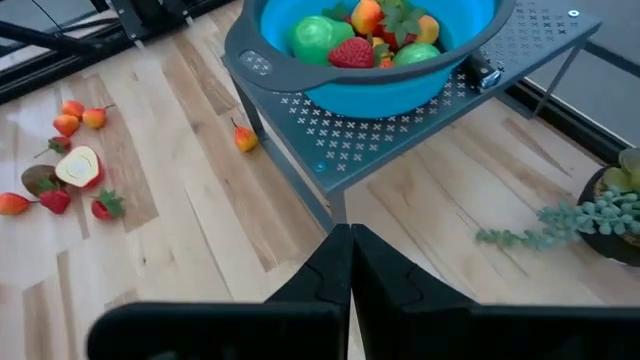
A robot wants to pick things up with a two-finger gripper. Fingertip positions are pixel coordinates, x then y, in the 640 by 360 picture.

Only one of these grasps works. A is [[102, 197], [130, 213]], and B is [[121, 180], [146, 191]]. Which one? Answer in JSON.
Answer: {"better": "A", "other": "misses"}

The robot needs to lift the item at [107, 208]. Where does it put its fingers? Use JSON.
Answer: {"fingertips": [[92, 235], [126, 184]]}

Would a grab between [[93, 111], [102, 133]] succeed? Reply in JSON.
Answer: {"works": true}

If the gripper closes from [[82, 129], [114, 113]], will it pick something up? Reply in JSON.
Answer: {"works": true}

